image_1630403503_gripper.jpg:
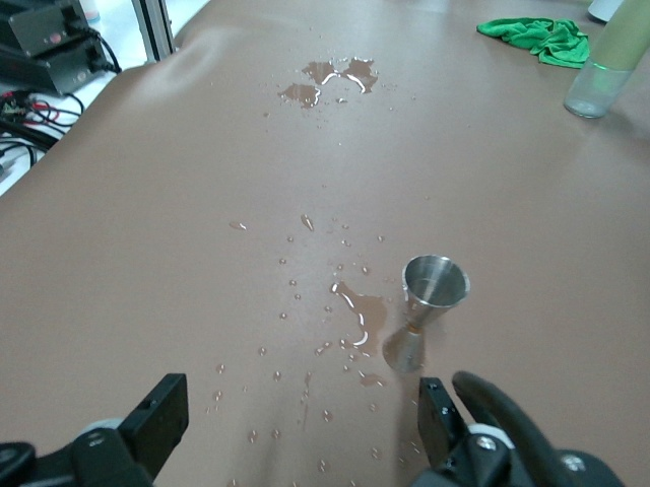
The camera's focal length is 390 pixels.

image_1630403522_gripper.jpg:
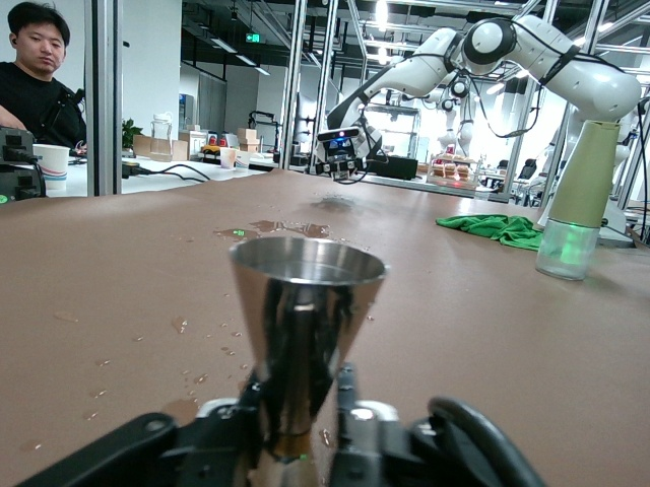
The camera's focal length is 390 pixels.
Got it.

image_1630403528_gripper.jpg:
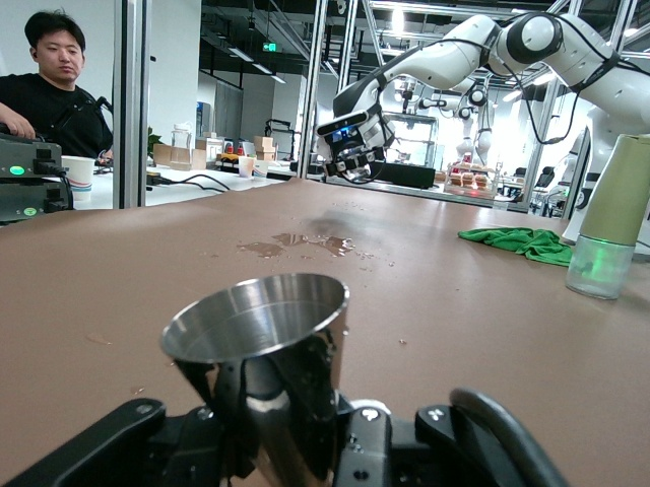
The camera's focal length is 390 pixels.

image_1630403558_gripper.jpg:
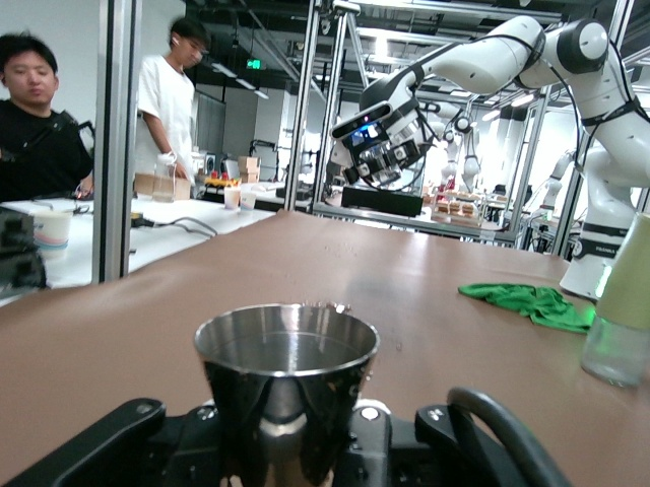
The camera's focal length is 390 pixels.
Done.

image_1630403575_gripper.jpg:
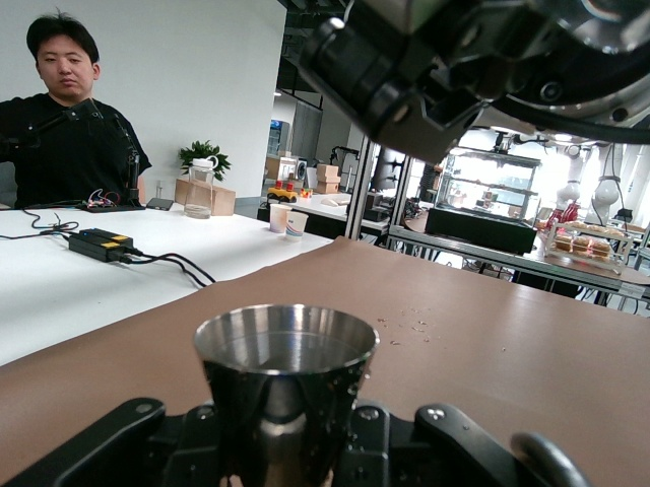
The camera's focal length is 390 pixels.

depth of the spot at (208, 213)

Roughly 1363 mm.

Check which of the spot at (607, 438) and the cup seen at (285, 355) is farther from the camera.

That would be the spot at (607, 438).

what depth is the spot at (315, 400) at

Depth: 102 mm.

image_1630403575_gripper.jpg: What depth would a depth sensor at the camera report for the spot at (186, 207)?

About 1352 mm from the camera.

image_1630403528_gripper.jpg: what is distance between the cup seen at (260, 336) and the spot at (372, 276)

Roughly 407 mm in a straight line.

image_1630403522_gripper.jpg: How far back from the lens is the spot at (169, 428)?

The spot at (169, 428) sits about 106 mm away.

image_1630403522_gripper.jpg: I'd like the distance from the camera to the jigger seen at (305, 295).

Around 96 mm.

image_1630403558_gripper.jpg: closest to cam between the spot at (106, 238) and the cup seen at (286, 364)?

The closer one is the cup seen at (286, 364).

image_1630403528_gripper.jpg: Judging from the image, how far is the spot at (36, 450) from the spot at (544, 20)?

Close to 947 mm.

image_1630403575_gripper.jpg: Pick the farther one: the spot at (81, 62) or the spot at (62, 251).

The spot at (81, 62) is the farther one.

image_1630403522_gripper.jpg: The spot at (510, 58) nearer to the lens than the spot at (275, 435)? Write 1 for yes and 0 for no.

0

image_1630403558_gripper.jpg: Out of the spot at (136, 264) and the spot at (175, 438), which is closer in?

Looks like the spot at (175, 438).

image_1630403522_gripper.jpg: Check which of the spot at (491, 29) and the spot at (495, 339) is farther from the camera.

Probably the spot at (491, 29).

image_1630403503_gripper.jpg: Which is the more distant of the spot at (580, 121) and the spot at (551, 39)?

The spot at (551, 39) is the farther one.

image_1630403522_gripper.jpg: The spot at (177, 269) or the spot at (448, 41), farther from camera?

The more distant is the spot at (448, 41).

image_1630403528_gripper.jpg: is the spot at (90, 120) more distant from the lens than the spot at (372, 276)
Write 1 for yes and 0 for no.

1

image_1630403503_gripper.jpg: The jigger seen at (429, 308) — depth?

Somewhere near 277 mm.

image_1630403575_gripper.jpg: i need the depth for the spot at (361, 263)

That's 1083 mm.

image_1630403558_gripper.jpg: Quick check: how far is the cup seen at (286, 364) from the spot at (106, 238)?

564 mm

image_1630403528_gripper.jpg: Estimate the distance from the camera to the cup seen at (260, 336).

I'd say 134 mm.

